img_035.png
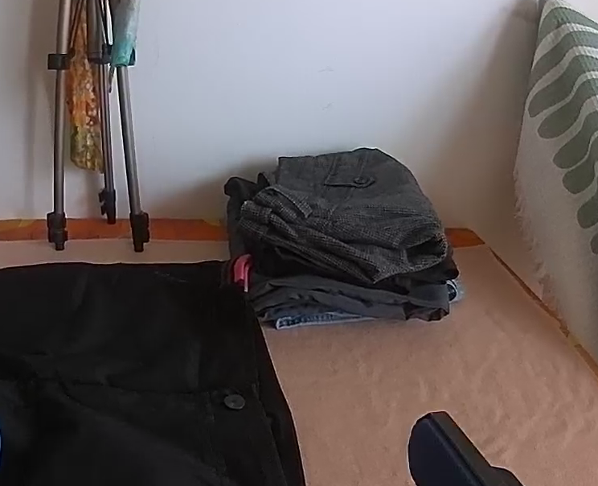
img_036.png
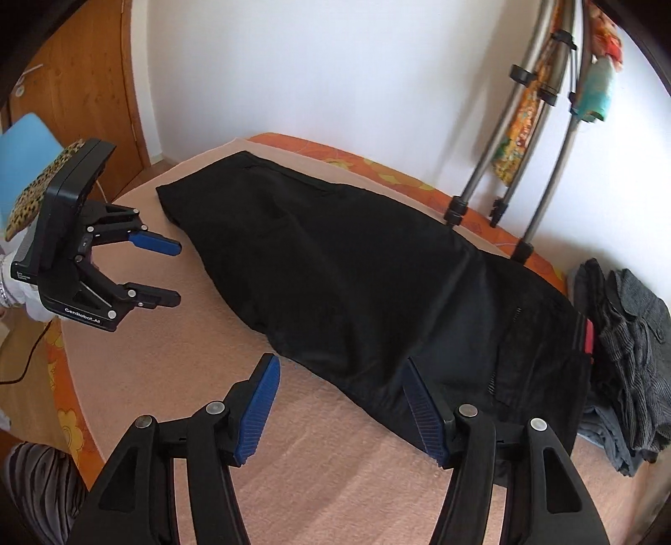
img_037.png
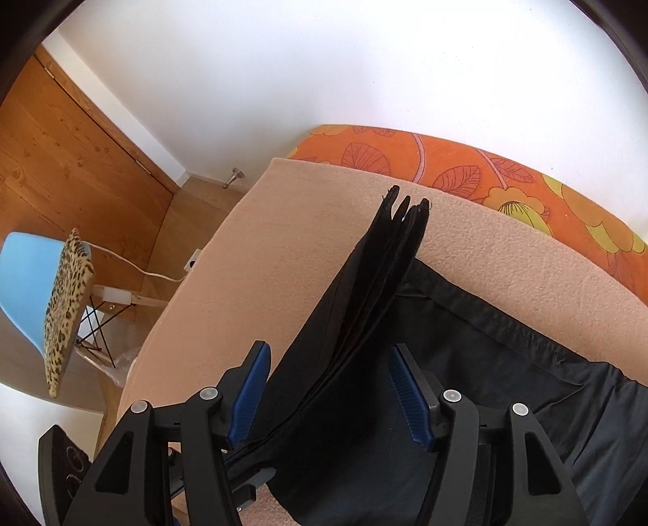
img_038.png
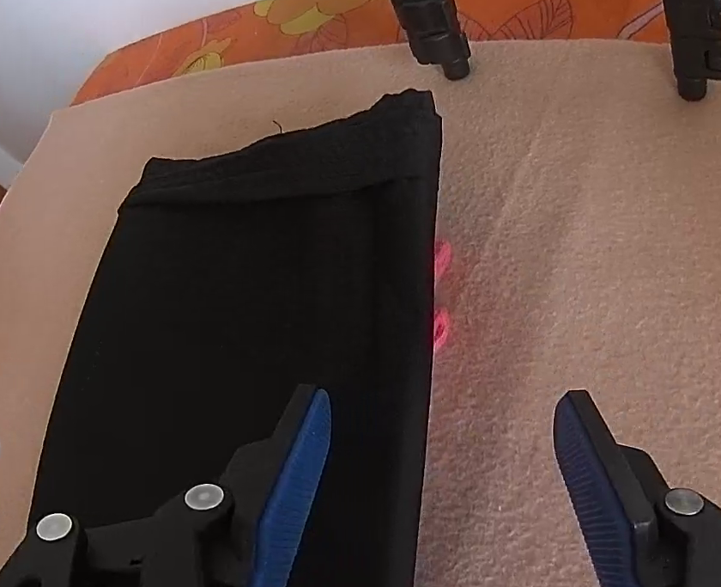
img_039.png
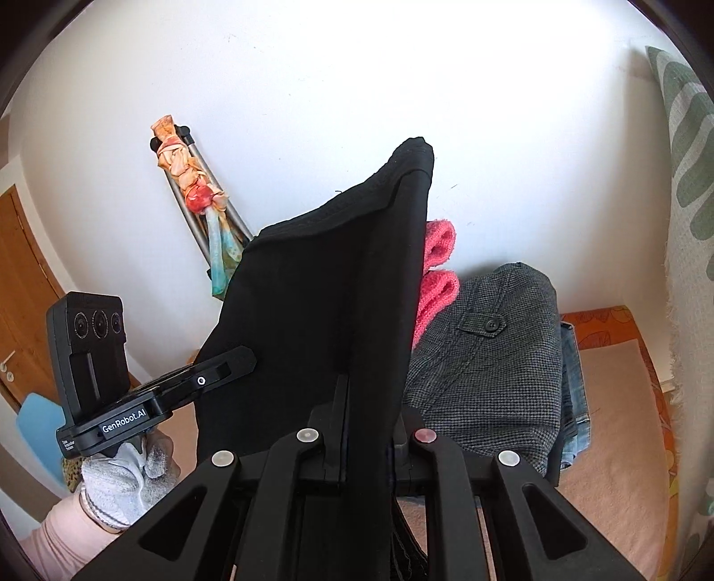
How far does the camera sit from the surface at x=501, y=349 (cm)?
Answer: Around 23.7cm.
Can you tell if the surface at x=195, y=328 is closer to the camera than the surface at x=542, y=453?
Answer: No.
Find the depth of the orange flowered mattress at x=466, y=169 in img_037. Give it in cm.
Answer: Around 20.9cm.
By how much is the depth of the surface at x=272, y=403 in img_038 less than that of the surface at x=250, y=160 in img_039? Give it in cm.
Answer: 13.1cm.
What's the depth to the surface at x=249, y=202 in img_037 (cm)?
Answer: Around 28.7cm.
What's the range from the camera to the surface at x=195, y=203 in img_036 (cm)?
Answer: Around 31.3cm.
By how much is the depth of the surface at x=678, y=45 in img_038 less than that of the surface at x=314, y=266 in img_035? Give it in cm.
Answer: 33.7cm.
